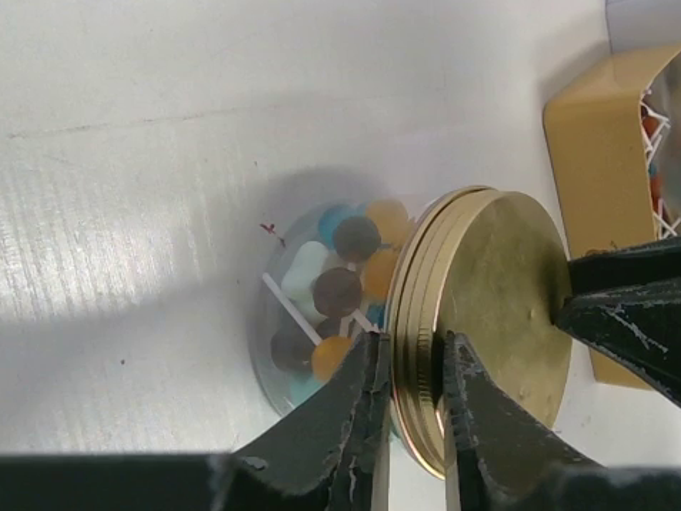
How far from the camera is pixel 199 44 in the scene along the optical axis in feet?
0.495

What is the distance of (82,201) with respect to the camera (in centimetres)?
13.5

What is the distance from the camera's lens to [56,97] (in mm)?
131

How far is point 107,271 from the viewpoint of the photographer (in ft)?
0.458

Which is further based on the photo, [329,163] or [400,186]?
[400,186]

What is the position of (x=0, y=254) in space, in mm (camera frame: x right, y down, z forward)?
(-64, 0, 126)

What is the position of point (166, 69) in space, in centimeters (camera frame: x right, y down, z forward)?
(-3.8, -4.2, 14.6)

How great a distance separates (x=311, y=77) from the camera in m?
0.174

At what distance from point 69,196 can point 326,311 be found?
76mm

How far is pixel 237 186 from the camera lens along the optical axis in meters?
0.160

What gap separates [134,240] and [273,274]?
1.52 inches

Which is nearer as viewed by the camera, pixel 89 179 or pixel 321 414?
pixel 321 414

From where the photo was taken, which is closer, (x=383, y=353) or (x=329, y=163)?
(x=383, y=353)

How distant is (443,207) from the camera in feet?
0.493

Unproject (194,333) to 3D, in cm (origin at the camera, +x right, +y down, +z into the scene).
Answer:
(-3.4, 1.9, 15.5)

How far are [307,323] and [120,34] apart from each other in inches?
3.35

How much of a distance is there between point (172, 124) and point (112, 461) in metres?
0.121

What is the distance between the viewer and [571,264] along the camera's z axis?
18.3cm

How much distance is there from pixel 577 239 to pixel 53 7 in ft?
0.826

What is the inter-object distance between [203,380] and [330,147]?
0.236ft

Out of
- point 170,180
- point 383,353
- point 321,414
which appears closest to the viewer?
point 321,414

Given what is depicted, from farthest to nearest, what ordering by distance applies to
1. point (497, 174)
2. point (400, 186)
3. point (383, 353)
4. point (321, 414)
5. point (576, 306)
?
point (497, 174) > point (400, 186) > point (576, 306) > point (383, 353) > point (321, 414)

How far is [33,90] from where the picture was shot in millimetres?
128
